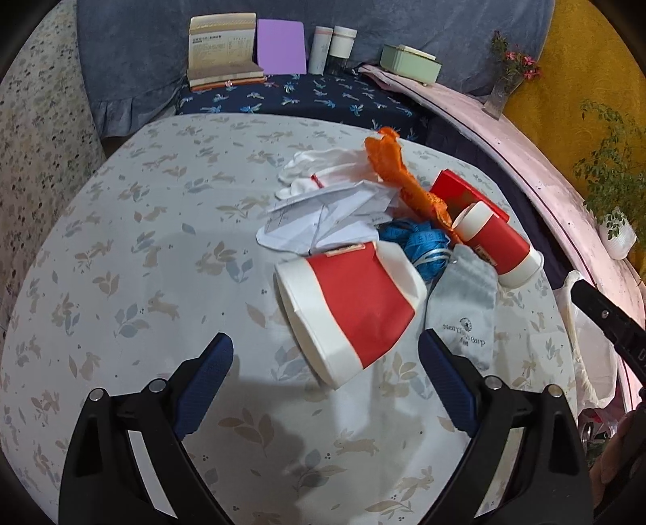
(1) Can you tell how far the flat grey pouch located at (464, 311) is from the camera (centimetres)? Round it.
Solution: About 19cm.
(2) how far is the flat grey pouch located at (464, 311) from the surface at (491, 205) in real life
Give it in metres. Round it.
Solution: My estimate is 0.12m.
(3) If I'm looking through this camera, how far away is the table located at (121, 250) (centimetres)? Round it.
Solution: The table located at (121, 250) sits about 17cm away.
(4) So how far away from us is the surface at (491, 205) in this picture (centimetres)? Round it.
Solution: The surface at (491, 205) sits about 21cm away.
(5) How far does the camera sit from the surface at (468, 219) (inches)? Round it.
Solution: The camera is 7in from the surface at (468, 219).
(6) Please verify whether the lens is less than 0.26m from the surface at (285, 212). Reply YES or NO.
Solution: YES
